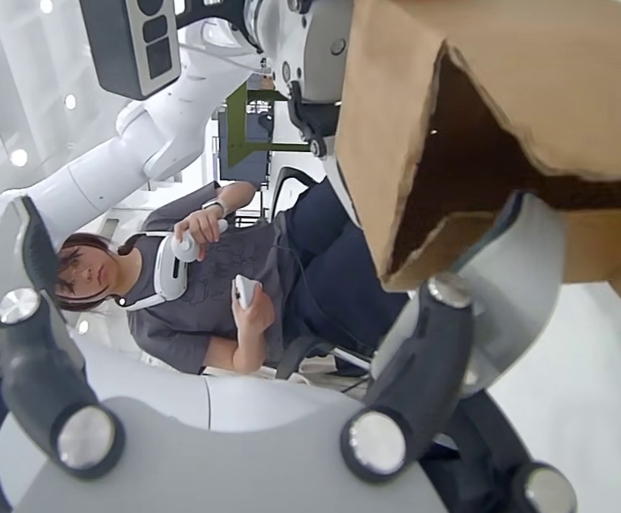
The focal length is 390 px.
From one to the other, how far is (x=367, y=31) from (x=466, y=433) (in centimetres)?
11.6

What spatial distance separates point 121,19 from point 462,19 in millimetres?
129

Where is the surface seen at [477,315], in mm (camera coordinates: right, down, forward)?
(33, 12, 86)

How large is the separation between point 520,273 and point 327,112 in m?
0.137

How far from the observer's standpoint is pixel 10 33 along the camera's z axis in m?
3.862

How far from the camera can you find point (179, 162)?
53.4 centimetres

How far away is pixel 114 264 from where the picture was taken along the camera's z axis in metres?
0.936

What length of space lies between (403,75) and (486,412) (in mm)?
83

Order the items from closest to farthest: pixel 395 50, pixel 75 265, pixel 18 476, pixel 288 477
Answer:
1. pixel 288 477
2. pixel 395 50
3. pixel 18 476
4. pixel 75 265

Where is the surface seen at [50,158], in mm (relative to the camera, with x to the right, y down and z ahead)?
(-3945, -1390, 5099)

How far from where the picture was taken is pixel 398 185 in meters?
0.112

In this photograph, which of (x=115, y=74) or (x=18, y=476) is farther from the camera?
(x=18, y=476)

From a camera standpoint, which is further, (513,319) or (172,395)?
(172,395)

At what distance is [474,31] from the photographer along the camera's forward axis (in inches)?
3.53

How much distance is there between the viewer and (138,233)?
3.222 ft

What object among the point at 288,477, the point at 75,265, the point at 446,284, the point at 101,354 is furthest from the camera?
the point at 75,265

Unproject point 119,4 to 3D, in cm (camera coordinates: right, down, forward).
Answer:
(-7.7, -10.0, 12.8)

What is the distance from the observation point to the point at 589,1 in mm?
116

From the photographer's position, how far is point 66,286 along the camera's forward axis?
886 millimetres

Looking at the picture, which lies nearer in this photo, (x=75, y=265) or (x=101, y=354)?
(x=101, y=354)

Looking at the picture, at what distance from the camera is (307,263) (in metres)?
0.935

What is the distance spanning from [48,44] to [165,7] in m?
6.485

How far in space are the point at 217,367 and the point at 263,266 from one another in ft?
0.954
